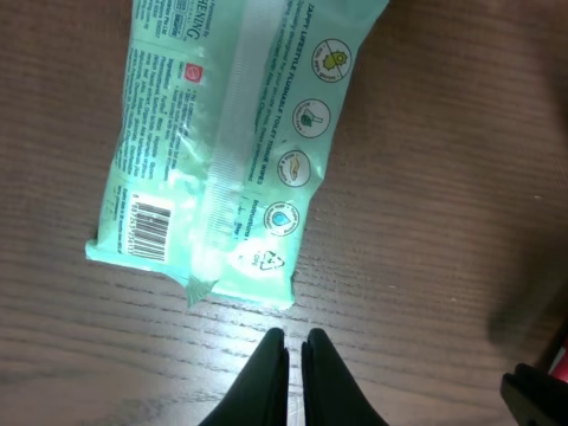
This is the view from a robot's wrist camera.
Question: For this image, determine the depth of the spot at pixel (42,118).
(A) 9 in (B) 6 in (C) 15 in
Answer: B

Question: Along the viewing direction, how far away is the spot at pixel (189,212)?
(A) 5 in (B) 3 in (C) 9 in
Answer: A

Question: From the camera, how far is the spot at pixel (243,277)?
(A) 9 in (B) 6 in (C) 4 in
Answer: B

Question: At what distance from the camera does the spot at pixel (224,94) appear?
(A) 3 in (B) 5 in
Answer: B

